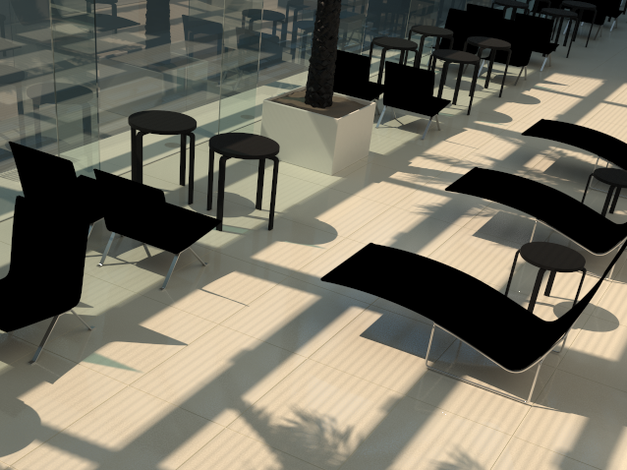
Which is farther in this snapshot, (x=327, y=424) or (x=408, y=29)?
(x=408, y=29)

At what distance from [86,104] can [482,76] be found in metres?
9.18

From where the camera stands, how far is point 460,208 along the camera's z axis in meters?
9.82

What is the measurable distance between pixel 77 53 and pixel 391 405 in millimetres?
4446

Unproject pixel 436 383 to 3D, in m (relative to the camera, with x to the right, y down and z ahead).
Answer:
(0.93, 1.11, 6.38)

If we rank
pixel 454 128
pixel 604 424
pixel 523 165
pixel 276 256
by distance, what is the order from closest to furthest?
pixel 604 424 < pixel 276 256 < pixel 523 165 < pixel 454 128

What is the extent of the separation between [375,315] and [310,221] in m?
1.98

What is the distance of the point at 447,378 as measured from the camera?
6.48 meters

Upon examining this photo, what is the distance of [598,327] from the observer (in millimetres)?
7523

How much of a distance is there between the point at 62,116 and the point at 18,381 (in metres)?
3.44

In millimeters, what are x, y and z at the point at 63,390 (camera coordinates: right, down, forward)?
(-1720, 1052, 5762)

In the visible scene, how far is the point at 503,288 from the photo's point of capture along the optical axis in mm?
8053

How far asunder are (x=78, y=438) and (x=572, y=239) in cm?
528

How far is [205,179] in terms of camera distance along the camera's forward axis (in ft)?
32.2

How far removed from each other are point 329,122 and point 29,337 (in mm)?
4885

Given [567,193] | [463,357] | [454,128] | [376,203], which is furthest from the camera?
[454,128]

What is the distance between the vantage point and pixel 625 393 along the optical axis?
6.55 meters

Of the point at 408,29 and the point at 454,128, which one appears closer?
the point at 454,128

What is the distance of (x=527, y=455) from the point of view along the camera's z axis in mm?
5661

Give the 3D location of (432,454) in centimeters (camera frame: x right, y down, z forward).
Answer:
(80, 144, 555)

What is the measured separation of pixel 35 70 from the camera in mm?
8186

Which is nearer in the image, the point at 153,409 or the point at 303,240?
the point at 153,409

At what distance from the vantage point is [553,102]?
14690 millimetres
